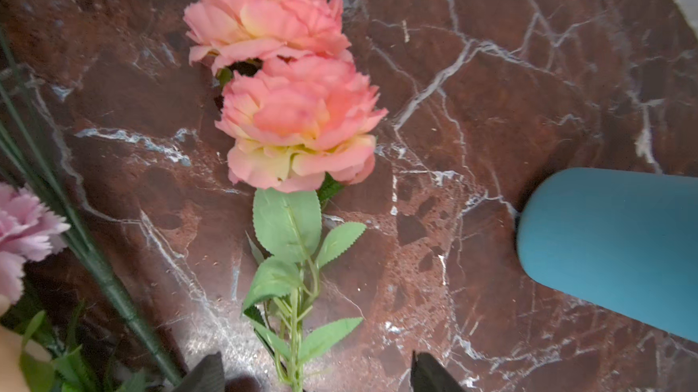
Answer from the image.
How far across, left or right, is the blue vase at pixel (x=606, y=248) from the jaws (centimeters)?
19.1 cm to the right.
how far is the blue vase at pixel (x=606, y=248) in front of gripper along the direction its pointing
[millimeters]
Around 86 mm forward.
